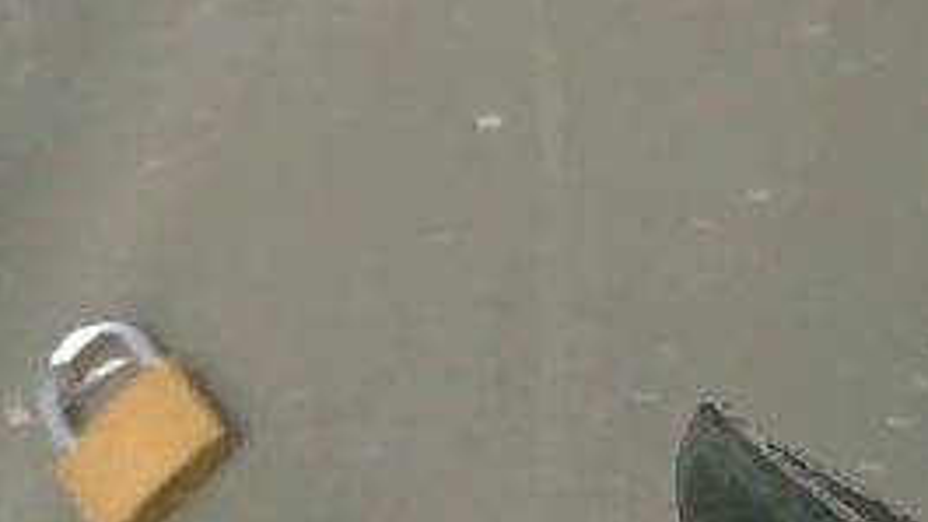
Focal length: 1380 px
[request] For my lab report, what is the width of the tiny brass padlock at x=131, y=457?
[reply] Probably around 6.5 centimetres.
